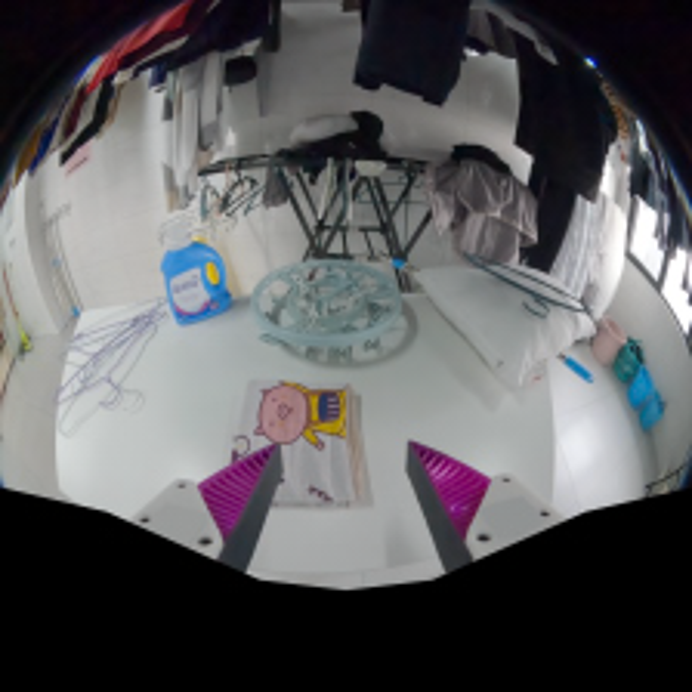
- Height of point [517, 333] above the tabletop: 11 cm
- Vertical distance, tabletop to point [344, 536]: 0 cm
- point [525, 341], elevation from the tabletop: 11 cm
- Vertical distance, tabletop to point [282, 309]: 3 cm
